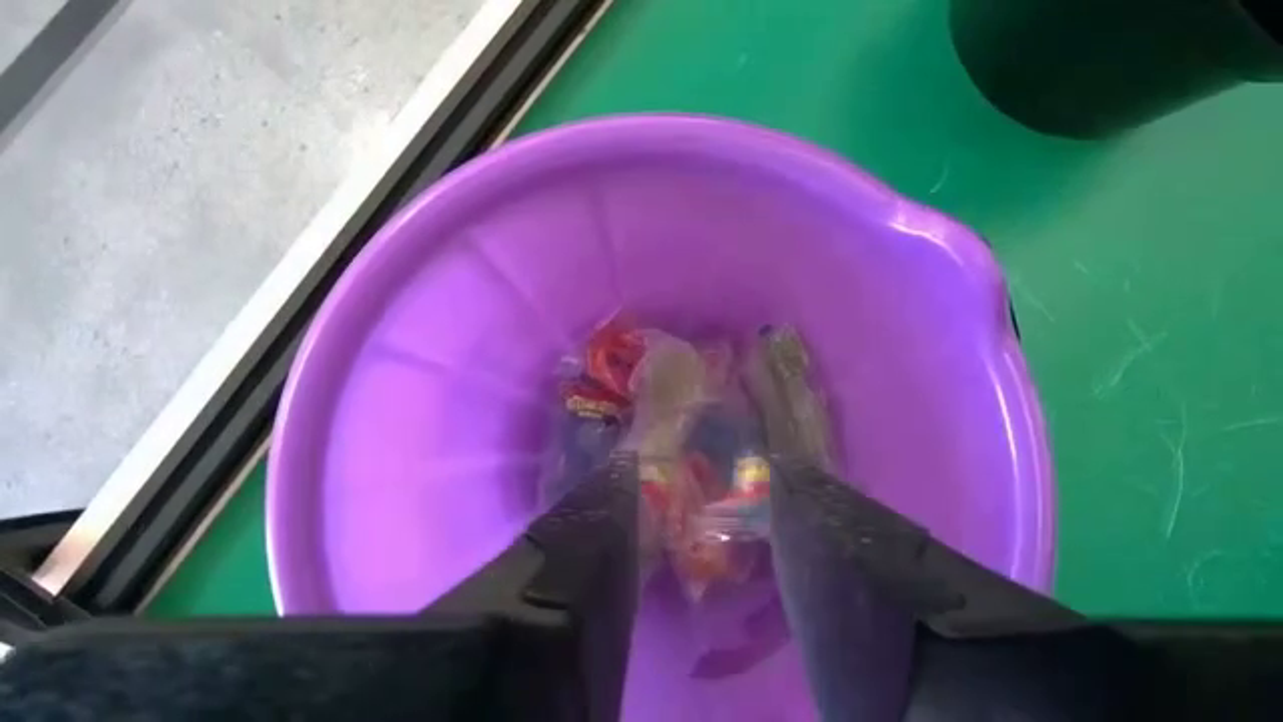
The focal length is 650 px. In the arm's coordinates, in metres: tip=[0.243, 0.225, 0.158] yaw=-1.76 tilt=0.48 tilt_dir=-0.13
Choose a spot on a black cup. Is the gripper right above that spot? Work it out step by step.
Black cup: at (1085, 67)
Going straight down, the gripper lands at: (688, 466)
Offset right in the image ≈ 0.142 m
Offset up in the image ≈ 0.140 m
Image right, in the arm's axes = (cos(yaw), sin(yaw)) = (cos(-1.76), sin(-1.76)) = (-0.188, -0.982)
Image up, in the arm's axes = (-sin(yaw), cos(yaw)) = (0.982, -0.188)
Move = offset right · image right + offset up · image up = 0.142 · (-0.188, -0.982) + 0.140 · (0.982, -0.188) = (0.111, -0.166) m
New position = tip + move = (0.243, 0.225) + (0.111, -0.166) = (0.354, 0.059) m
Length of the move = √(0.111² + (-0.166)²) = 0.200 m
Lined up (within 0.02 m)? 0.200 ≥ 0.02, so no
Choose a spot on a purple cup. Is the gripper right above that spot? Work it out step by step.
Purple cup: at (688, 221)
Going straight down, the gripper lands at: (688, 466)
Offset right in the image ≈ -0.001 m
Offset up in the image ≈ 0.066 m
Image right, in the arm's axes = (cos(yaw), sin(yaw)) = (cos(-1.76), sin(-1.76)) = (-0.188, -0.982)
Image up, in the arm's axes = (-sin(yaw), cos(yaw)) = (0.982, -0.188)
Move = offset right · image right + offset up · image up = -0.001 · (-0.188, -0.982) + 0.066 · (0.982, -0.188) = (0.065, -0.011) m
New position = tip + move = (0.243, 0.225) + (0.065, -0.011) = (0.308, 0.214) m
Length of the move = √(0.065² + (-0.011)²) = 0.066 m
Lined up (within 0.02 m)? 0.066 ≥ 0.02, so no
